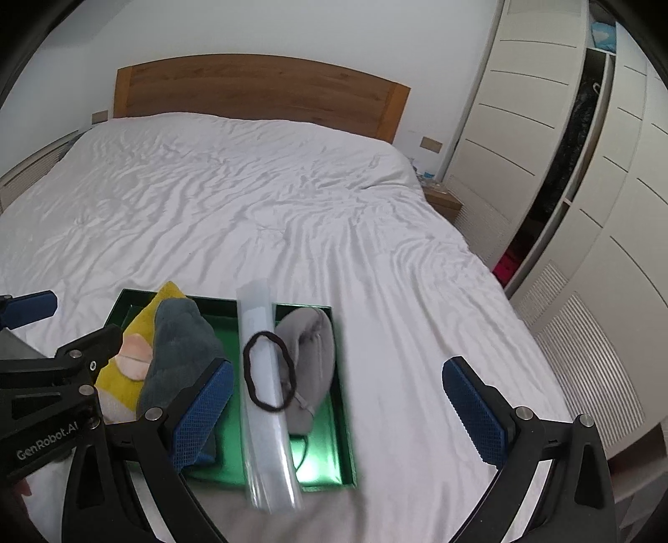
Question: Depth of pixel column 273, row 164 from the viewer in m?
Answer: 0.718 meters

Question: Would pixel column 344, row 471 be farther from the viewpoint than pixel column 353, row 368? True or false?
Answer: false

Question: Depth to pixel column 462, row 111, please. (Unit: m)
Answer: 1.100 meters

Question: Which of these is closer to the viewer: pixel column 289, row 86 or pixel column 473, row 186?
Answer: pixel column 289, row 86

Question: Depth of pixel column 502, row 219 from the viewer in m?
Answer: 0.974 meters

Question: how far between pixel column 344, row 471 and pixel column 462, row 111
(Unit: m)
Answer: 1.629 meters

